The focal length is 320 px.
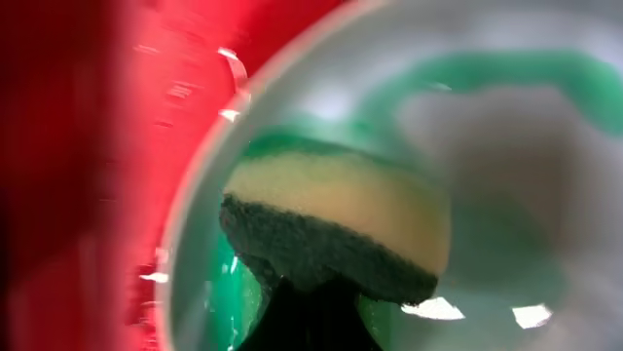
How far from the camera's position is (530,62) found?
0.280ft

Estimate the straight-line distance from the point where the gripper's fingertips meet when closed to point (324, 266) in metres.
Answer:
0.010

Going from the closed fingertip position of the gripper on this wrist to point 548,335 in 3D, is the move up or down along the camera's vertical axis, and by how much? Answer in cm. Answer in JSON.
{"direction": "down", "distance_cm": 2.4}

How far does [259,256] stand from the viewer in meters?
0.091

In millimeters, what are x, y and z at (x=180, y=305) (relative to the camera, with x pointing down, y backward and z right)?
(41, -100, -42)

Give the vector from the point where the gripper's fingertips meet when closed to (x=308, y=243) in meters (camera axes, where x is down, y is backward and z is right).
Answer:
(-0.015, 0.005, 0.000)

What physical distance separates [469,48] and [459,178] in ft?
0.122

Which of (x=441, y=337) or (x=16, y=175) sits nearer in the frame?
(x=16, y=175)

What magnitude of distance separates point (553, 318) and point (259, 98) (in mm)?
126

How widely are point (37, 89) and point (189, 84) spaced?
39 millimetres

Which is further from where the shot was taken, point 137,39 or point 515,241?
point 515,241

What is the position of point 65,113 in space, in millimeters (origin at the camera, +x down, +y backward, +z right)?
(-17, -84, -67)

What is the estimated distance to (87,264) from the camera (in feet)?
0.322

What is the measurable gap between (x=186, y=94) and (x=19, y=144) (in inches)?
1.86

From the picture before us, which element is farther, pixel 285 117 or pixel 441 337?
pixel 441 337

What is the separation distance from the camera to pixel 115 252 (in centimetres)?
9.7

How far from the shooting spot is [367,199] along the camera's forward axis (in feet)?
0.299

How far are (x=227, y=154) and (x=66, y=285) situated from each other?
6.7cm

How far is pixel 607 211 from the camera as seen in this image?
0.102 metres

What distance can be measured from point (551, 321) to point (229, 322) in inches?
4.44

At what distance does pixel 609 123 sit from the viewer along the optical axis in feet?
0.305

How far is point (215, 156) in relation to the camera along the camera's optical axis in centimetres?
9.0

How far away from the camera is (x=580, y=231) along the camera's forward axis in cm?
10.3

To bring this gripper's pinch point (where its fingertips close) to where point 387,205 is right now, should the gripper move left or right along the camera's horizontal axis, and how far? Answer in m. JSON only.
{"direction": "right", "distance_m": 0.023}

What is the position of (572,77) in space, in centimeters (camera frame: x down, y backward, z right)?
(-2.8, -8.8, 7.3)
